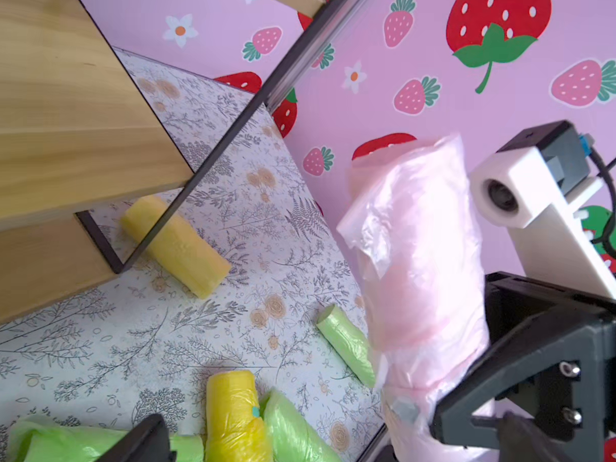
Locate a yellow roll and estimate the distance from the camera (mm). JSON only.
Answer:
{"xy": [176, 245], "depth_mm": 424}

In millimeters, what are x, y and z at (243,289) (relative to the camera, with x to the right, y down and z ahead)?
(-91, 81, 508)

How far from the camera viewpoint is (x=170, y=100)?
612mm

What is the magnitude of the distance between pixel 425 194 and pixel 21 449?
13.65 inches

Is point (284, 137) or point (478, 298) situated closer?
point (478, 298)

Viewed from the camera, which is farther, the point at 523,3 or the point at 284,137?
the point at 284,137

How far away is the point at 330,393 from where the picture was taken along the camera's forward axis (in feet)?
1.677

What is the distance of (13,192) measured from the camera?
0.214 meters

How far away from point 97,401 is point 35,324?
0.087m

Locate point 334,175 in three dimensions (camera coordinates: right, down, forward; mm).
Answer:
(65, -119, 793)

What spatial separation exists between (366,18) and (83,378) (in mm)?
739

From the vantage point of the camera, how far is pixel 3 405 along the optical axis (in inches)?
11.70

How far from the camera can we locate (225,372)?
42.7cm

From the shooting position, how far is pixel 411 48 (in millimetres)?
656

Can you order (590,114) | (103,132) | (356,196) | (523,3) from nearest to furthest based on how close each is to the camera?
(356,196)
(103,132)
(590,114)
(523,3)

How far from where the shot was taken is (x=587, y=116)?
0.495m

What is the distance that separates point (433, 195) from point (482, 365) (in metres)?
0.078

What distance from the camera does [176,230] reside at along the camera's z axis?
430 millimetres
